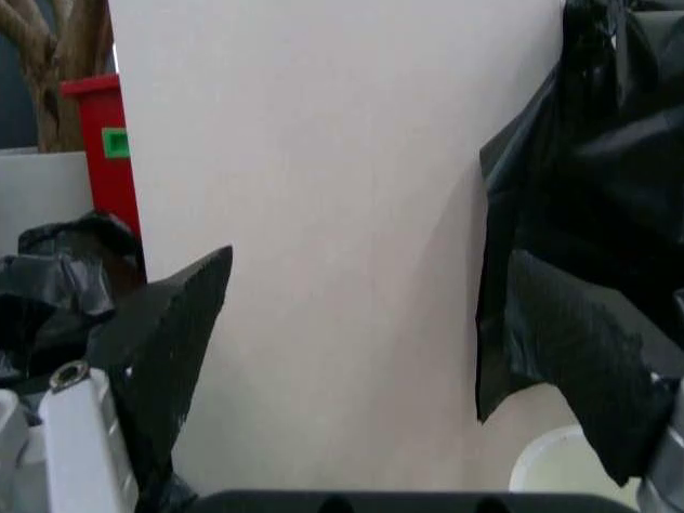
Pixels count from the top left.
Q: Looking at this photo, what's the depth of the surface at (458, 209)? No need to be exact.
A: 47cm.
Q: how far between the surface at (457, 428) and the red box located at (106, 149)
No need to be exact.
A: 68cm.
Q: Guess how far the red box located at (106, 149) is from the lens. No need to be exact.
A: 61cm.
